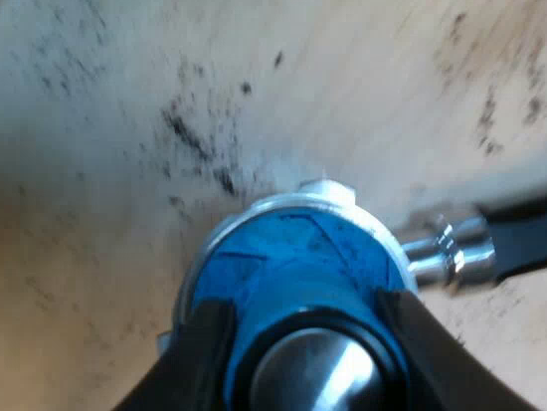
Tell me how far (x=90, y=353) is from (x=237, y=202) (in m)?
0.062

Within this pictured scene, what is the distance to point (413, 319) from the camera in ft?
0.337

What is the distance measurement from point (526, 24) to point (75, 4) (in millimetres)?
141

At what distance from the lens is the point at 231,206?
7.23 inches

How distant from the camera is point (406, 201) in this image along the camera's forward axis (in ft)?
0.633

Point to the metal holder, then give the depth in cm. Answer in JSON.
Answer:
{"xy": [449, 247], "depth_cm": 18.3}

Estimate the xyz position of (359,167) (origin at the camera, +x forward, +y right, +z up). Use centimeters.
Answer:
(19.0, 2.7, 1.2)

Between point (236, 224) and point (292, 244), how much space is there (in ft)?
0.044

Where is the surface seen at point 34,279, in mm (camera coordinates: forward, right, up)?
(175, -69, -21)

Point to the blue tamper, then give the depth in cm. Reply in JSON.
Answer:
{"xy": [293, 257], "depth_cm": 12.8}

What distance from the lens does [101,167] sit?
0.581ft

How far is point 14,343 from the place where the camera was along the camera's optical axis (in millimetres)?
174

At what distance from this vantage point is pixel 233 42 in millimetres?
182

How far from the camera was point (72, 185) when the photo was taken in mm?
176

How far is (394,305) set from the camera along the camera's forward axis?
110mm

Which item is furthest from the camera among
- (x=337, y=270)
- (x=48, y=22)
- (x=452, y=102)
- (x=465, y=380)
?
(x=452, y=102)

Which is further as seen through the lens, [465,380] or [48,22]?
[48,22]

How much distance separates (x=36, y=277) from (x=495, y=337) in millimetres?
145

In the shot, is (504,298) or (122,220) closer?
(122,220)
